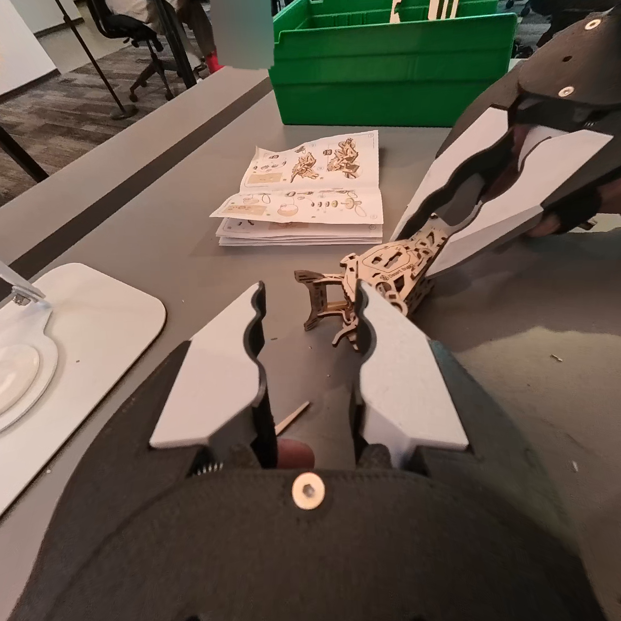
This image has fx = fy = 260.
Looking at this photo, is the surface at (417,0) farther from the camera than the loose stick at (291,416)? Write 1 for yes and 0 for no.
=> 1
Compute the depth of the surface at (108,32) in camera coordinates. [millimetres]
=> It's about 2087 millimetres away.
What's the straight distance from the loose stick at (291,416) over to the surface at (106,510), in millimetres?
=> That's roughly 127 millimetres.
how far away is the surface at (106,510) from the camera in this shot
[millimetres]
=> About 50 millimetres from the camera.
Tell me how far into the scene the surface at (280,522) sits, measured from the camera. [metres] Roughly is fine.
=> Approximately 0.05 metres.
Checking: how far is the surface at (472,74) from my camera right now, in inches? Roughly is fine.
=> It's roughly 12 inches from the lens.
